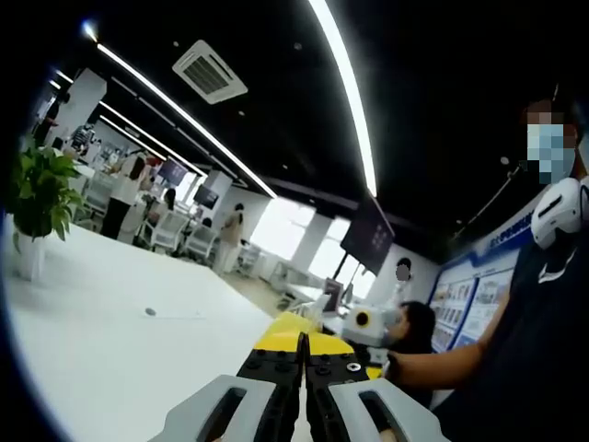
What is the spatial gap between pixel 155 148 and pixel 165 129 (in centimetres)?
102.1

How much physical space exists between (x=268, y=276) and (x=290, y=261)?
718 millimetres

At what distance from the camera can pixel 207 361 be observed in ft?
1.341

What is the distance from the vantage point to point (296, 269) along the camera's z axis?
487.8 cm

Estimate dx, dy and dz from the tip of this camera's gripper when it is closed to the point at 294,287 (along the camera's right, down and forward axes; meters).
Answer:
(-0.124, 0.578, 2.405)

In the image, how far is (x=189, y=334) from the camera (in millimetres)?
476

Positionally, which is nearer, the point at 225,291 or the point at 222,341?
the point at 222,341

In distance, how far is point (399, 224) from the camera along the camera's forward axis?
367.3 centimetres

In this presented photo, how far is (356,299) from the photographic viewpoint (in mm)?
4338

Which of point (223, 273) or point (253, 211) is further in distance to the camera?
point (253, 211)

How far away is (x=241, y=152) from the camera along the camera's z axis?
4.159m

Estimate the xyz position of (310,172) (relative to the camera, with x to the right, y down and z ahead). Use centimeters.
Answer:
(12.8, -143.7, 399.0)

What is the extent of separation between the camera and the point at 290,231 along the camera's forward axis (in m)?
5.546

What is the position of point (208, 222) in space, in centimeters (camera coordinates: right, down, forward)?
(-163.3, -30.2, 302.5)

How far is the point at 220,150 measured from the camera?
459.8 cm

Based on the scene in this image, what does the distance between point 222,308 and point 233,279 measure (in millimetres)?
3402

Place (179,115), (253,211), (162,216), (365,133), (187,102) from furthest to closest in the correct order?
1. (253,211)
2. (179,115)
3. (187,102)
4. (162,216)
5. (365,133)

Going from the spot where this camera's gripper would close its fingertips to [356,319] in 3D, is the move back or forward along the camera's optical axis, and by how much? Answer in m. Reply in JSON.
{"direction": "forward", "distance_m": 0.154}

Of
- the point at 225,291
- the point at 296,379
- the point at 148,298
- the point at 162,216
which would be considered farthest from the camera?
the point at 162,216

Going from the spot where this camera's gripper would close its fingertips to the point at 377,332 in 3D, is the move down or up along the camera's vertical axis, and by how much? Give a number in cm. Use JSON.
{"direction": "down", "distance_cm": 8.6}

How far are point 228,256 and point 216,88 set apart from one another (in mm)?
3263

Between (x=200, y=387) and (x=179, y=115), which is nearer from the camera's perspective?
(x=200, y=387)

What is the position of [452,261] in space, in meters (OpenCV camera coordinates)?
(2.958, 0.417, 3.073)

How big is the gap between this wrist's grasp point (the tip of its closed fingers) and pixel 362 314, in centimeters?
18.9

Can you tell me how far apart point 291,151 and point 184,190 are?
400.6 cm

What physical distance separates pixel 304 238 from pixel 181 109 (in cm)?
443.2

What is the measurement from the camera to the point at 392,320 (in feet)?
0.864
